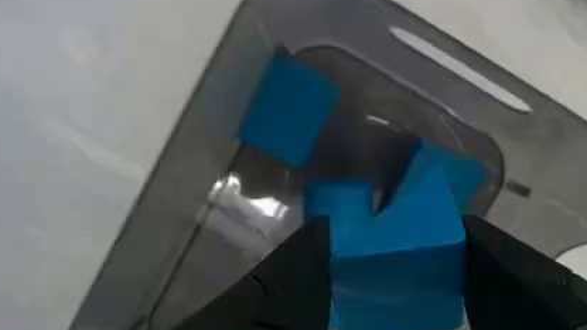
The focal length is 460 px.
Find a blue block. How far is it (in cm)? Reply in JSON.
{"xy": [296, 97], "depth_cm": 19.8}
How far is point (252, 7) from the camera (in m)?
0.218
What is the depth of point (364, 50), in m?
0.224
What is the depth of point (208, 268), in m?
0.230
